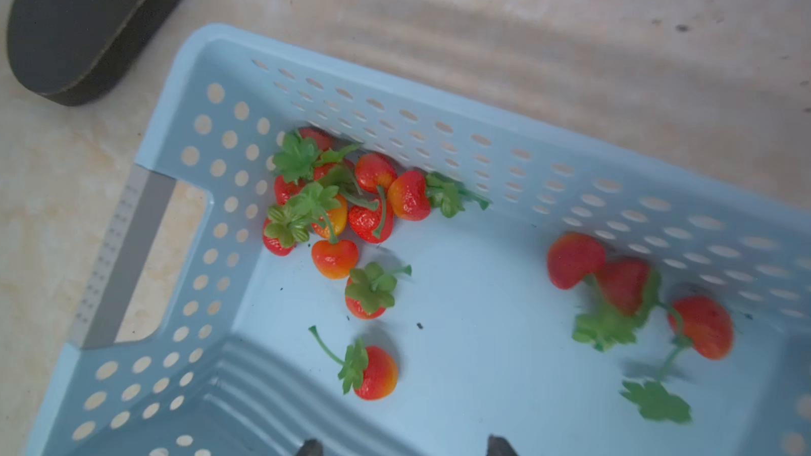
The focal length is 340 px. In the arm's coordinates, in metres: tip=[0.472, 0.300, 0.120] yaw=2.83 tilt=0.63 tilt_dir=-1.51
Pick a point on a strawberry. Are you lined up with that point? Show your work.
Strawberry: pixel (370, 373)
Going straight down, the gripper lands at: (453, 366)
Error right in the picture ≈ -0.043 m
Error up in the picture ≈ -0.004 m
Picture right, in the arm's axes = (cos(yaw), sin(yaw)) = (cos(2.83), sin(2.83)) = (-0.952, 0.307)
Picture up, in the arm's axes = (-sin(yaw), cos(yaw)) = (-0.307, -0.952)
Move = error right · picture right + error up · picture up = -0.043 · (-0.952, 0.307) + (-0.004) · (-0.307, -0.952) = (0.042, -0.009) m
Target = tip + move = (0.472, 0.300) + (0.042, -0.009) = (0.514, 0.291) m
Distance to move = √(0.042² + (-0.009)²) = 0.043 m
Lined up (within 0.02 m)? 0.043 ≥ 0.02, so no
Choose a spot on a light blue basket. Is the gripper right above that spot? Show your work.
Light blue basket: pixel (175, 419)
Going straight down, the gripper lands at: (453, 366)
Error right in the picture ≈ -0.158 m
Error up in the picture ≈ -0.033 m
Picture right, in the arm's axes = (cos(yaw), sin(yaw)) = (cos(2.83), sin(2.83)) = (-0.952, 0.307)
Picture up, in the arm's axes = (-sin(yaw), cos(yaw)) = (-0.307, -0.952)
Move = error right · picture right + error up · picture up = -0.158 · (-0.952, 0.307) + (-0.033) · (-0.307, -0.952) = (0.161, -0.017) m
Target = tip + move = (0.472, 0.300) + (0.161, -0.017) = (0.633, 0.283) m
Distance to move = √(0.161² + (-0.017)²) = 0.162 m
Lined up (within 0.02 m)? 0.162 ≥ 0.02, so no
